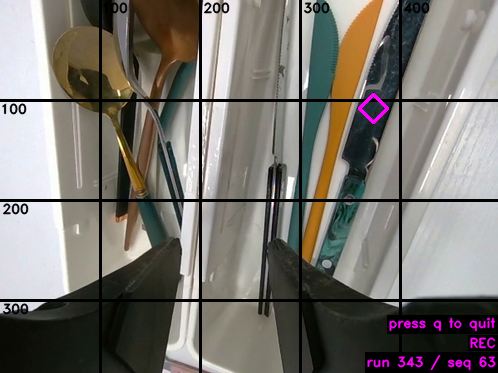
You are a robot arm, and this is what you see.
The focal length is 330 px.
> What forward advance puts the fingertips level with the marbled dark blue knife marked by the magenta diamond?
around 61 mm
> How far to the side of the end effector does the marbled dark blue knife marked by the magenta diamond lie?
78 mm to the right
